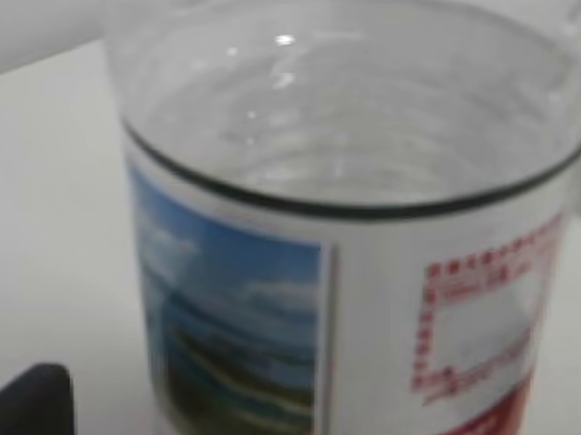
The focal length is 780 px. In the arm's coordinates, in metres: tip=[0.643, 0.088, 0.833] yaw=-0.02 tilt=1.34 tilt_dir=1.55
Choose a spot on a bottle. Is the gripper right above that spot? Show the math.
Bottle: at (356, 273)
Spot straight below the gripper: below the picture
Offset right in the picture: about 0.002 m
Offset up in the picture: about -0.017 m, after correcting for the viewing angle (in raw pixels, the point is above the landing spot)
Picture right, in the arm's axes = (cos(yaw), sin(yaw)) = (cos(-0.02), sin(-0.02)) = (1.000, -0.020)
Picture up, in the arm's axes = (-sin(yaw), cos(yaw)) = (0.020, 1.000)
Move = offset right * picture right + offset up * picture up = 0.002 * (1.000, -0.020) + (-0.017) * (0.020, 1.000) = (0.002, -0.017) m
Target = tip + move = (0.643, 0.088) + (0.002, -0.017) = (0.645, 0.071) m
Length of the move = sqrt(0.002^2 + (-0.017)^2) = 0.017 m
Lined up (within 0.02 m)? 0.017 < 0.02, so yes
